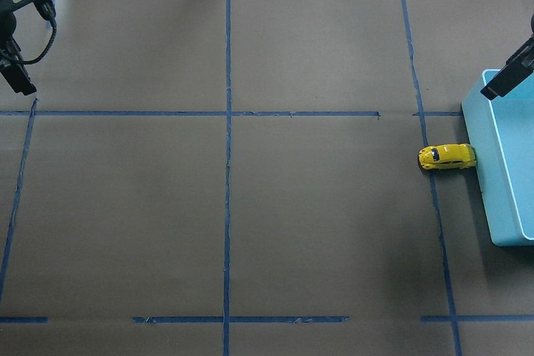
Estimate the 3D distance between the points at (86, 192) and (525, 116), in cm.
89.4
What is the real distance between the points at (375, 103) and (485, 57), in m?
0.28
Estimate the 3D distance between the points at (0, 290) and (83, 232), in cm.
16.8
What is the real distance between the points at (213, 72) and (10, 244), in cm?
51.9
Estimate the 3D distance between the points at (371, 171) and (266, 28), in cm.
39.5
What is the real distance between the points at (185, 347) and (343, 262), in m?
0.31
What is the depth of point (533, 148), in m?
0.86
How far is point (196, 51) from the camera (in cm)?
94.7
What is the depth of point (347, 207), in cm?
82.8
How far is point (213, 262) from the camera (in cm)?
79.1
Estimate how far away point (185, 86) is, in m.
0.92
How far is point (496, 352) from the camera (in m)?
0.74
